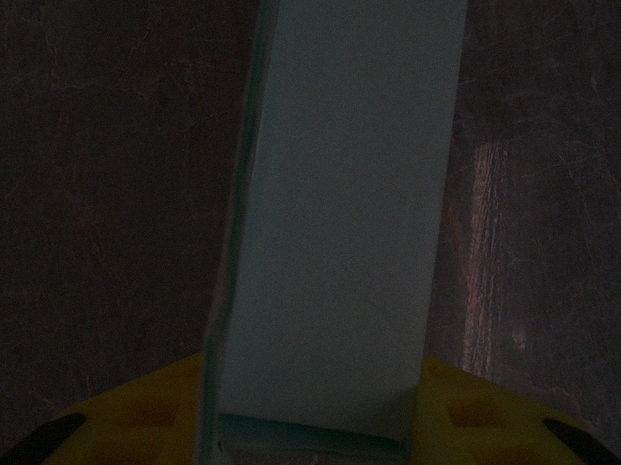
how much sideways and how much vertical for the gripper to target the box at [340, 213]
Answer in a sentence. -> The lateral and vertical move bringing the gripper in line with the box at [340, 213] is 0.5 cm to the right and 4.4 cm up.
